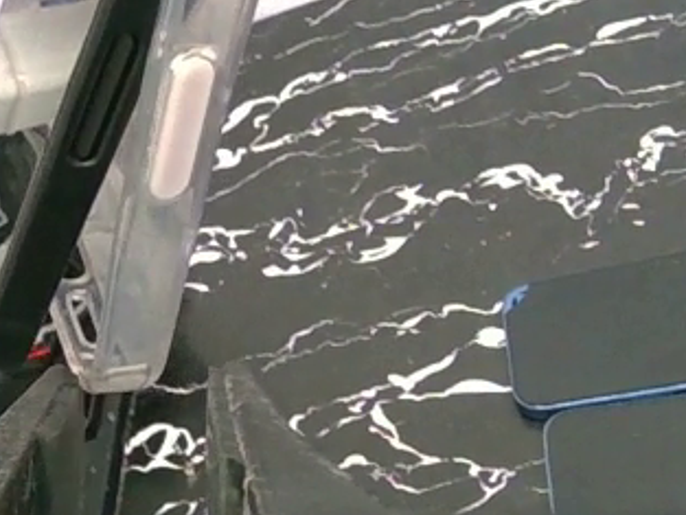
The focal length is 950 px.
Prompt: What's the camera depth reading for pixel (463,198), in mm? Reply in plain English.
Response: As far as I can tell, pixel (463,198) is 507 mm from the camera.

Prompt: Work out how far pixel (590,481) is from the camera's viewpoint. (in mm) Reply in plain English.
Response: From where the picture was taken, pixel (590,481) is about 373 mm away.

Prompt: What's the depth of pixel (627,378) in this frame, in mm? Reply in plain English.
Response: The distance from the camera to pixel (627,378) is 398 mm.

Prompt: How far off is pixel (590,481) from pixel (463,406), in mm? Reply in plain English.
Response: Pixel (590,481) lies at a distance from pixel (463,406) of about 63 mm.

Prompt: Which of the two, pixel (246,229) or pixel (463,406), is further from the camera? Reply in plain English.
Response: Of pixel (246,229) and pixel (463,406), the camera is farther from pixel (246,229).

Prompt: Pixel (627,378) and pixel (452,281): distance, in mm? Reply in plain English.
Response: The distance from pixel (627,378) to pixel (452,281) is 101 mm.

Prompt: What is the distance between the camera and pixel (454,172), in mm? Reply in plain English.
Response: Pixel (454,172) is at a depth of 524 mm.

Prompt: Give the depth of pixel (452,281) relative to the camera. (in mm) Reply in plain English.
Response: From the viewpoint of this photo, pixel (452,281) is 470 mm away.

